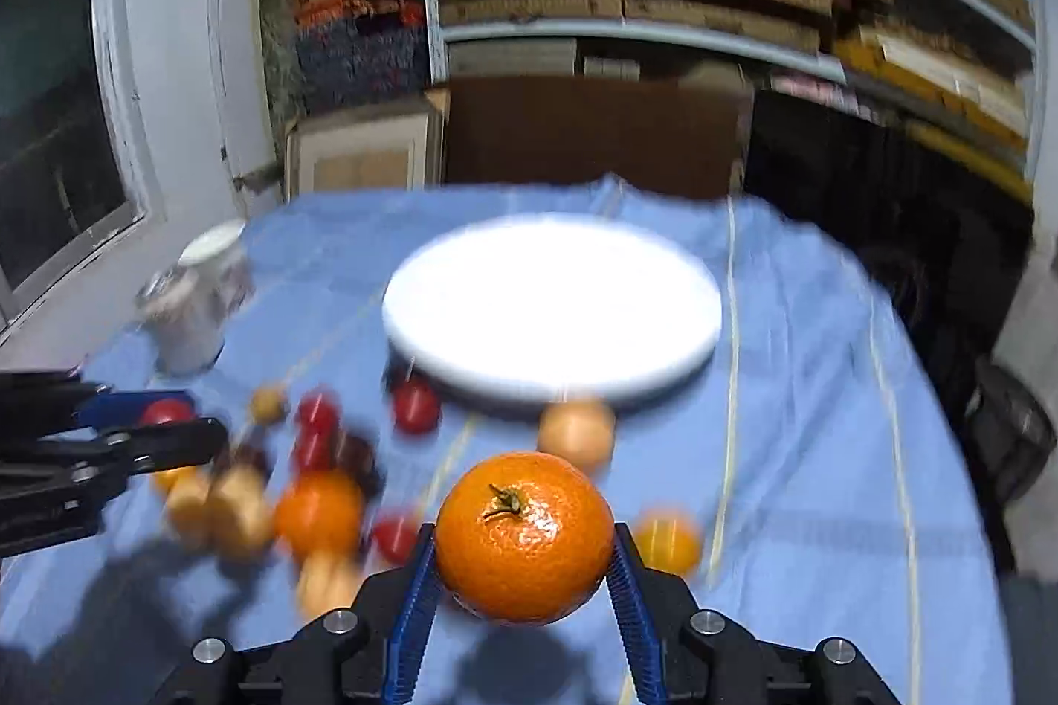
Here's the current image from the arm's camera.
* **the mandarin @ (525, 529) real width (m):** 0.043
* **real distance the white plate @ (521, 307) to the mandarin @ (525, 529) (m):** 0.290
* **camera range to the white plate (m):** 0.365
